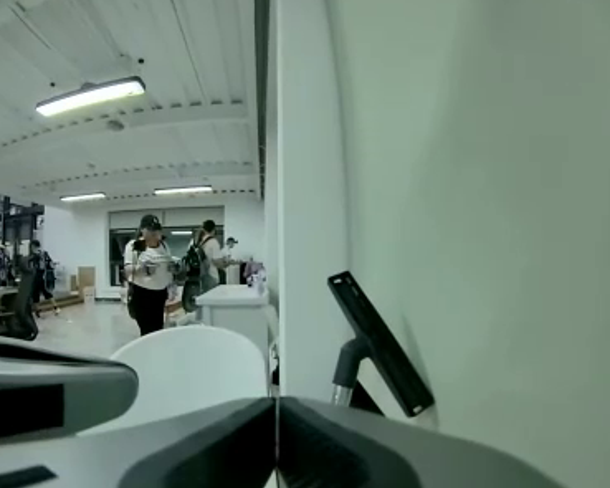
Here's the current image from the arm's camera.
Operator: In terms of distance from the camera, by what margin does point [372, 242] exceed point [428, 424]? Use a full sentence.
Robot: The depth gap between point [428, 424] and the farther point [372, 242] is 0.253 meters.
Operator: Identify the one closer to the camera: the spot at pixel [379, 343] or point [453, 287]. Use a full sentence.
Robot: Between the spot at pixel [379, 343] and point [453, 287], the one closer to the camera is point [453, 287].
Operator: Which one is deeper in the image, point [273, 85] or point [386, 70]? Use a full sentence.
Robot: When point [386, 70] and point [273, 85] are compared by camera distance, the farther is point [273, 85].
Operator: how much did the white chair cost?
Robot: can't tell from the photo
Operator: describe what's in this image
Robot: A wrist or gripper camera view of a bright indoor workspace, with a black flat-headed tool against a pale wall on the right and people standing in the background on the left.
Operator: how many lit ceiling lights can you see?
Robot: There are three lit ceiling lights.
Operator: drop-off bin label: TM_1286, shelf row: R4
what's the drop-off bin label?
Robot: The drop-off bin label is TM_1286.
